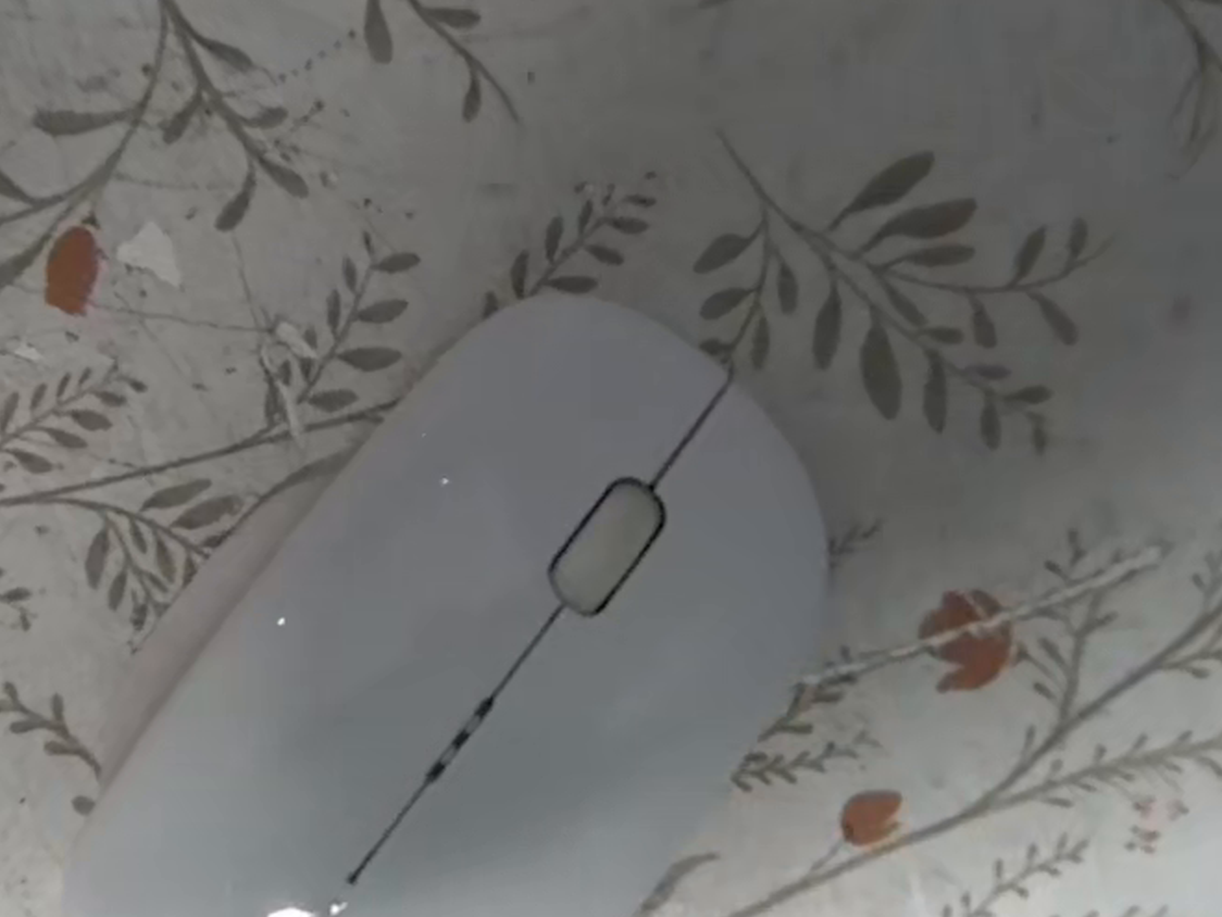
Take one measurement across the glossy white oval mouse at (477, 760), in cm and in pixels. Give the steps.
Real span ≈ 7.1 cm
Opposite edges: (219, 553), (645, 895)
Span in pixels = √((645 - 219)² + (895 - 553)²) = 546 px
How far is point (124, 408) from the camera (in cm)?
17.2
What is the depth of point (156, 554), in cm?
17.3
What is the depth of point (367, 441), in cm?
15.4
